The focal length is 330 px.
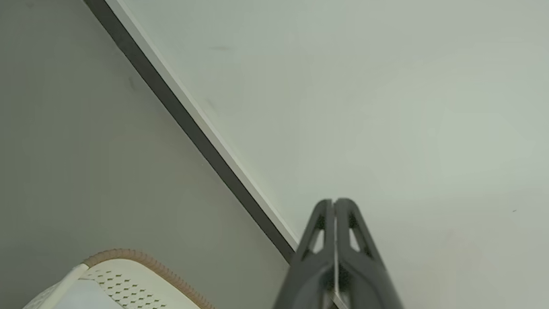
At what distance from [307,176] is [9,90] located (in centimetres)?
53.4

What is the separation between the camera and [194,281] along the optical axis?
64.4cm

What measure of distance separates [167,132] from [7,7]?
31.8 cm

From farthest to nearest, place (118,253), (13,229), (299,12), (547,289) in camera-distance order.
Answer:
(547,289) → (299,12) → (13,229) → (118,253)

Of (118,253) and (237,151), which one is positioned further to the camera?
(237,151)

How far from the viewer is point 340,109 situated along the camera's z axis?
66.9 cm

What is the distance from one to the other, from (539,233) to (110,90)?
974 millimetres

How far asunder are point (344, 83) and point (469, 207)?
1.326 feet

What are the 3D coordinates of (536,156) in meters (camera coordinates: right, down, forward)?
(0.536, 0.000, 0.593)

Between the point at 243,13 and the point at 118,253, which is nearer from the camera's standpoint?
the point at 118,253

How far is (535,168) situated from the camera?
23.74 inches

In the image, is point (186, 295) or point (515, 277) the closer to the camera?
point (186, 295)

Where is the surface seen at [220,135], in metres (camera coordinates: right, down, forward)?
(-0.119, -0.041, 0.776)

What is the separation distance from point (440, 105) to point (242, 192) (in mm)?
497

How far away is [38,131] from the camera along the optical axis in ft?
1.78

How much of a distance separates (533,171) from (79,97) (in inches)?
34.77

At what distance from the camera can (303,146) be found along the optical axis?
73.2 centimetres

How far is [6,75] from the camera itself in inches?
21.09

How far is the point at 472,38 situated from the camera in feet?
1.77

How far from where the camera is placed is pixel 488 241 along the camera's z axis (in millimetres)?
710

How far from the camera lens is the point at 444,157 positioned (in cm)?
65.0

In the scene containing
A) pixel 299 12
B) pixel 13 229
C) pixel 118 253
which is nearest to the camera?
pixel 118 253

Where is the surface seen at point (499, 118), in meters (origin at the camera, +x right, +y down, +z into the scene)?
(0.438, -0.074, 0.584)
